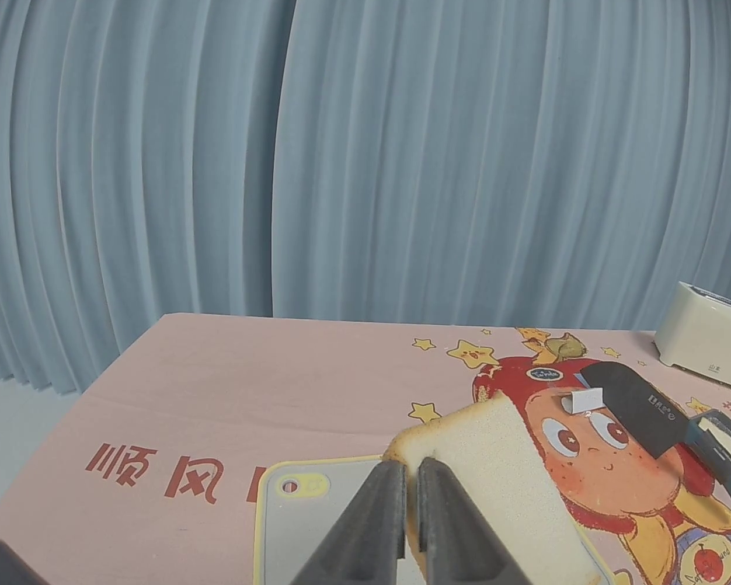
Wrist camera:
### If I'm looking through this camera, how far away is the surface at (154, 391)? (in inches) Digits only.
12.8

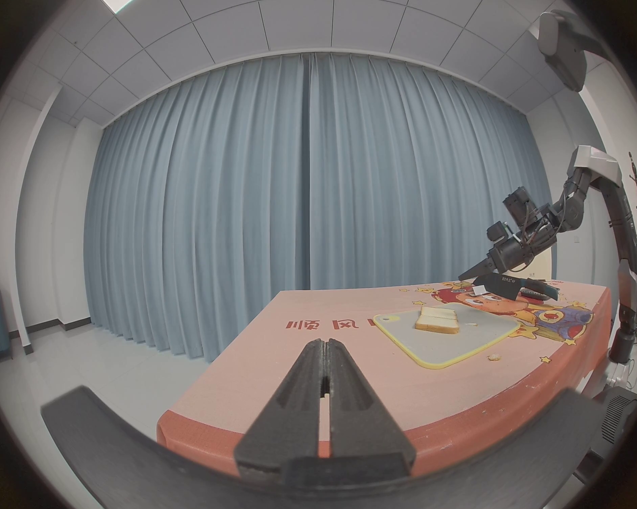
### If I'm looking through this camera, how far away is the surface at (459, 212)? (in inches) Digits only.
46.0

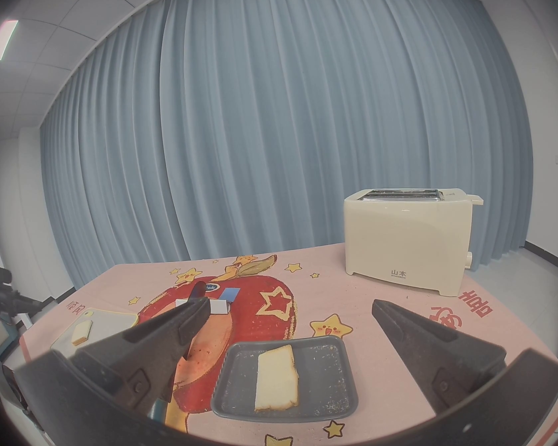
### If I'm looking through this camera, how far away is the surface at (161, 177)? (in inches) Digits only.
39.2

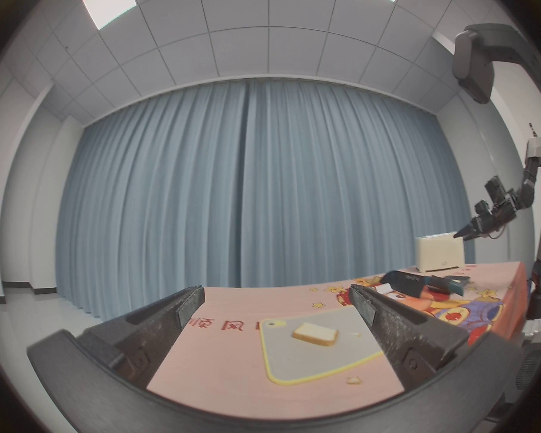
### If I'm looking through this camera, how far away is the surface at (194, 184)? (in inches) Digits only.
48.1

